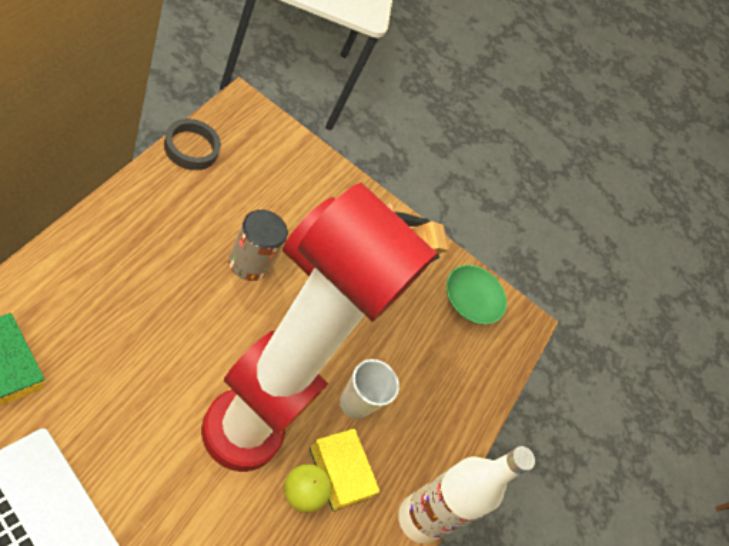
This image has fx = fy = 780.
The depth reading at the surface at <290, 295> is 4.3 feet.
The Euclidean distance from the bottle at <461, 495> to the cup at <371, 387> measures 0.9 feet.
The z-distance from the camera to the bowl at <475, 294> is 4.8 feet.
